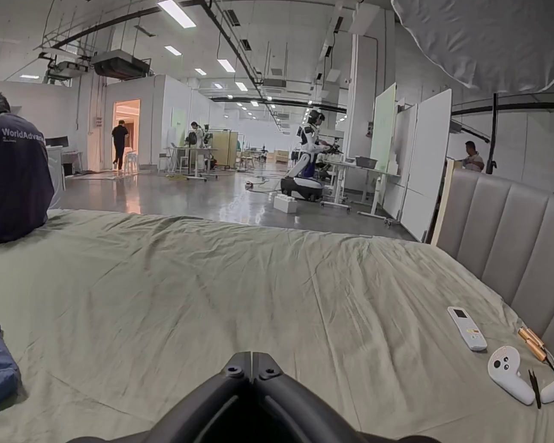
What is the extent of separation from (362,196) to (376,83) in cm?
286.5

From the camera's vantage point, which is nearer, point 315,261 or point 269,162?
point 315,261

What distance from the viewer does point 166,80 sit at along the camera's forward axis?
5.870 metres

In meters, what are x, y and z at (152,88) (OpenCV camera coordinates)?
(-3.474, -3.987, 5.856)

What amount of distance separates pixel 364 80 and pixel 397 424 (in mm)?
6422

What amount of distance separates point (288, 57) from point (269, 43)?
0.743 m

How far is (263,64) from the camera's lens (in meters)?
6.827

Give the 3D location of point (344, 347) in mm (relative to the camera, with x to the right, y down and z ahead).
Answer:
(113, 198, 347)

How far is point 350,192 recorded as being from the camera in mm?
5408

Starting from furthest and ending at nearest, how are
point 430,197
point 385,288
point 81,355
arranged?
1. point 430,197
2. point 385,288
3. point 81,355

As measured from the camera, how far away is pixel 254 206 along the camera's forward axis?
3.463 m

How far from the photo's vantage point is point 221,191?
14.269 feet

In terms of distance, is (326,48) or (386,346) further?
(326,48)

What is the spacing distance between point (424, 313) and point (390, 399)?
26.8cm

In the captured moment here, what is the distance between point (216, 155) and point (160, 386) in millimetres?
7086

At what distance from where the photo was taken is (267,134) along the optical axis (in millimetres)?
6830

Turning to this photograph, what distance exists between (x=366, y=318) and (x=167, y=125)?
7.416m

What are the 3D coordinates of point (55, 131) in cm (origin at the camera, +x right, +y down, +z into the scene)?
(-631.8, -292.6, 485.7)

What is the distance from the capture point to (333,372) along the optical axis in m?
0.297

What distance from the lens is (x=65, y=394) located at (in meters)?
0.165

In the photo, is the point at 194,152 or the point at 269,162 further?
the point at 269,162

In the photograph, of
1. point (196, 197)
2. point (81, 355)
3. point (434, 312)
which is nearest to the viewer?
point (81, 355)

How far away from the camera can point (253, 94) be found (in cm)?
699.5
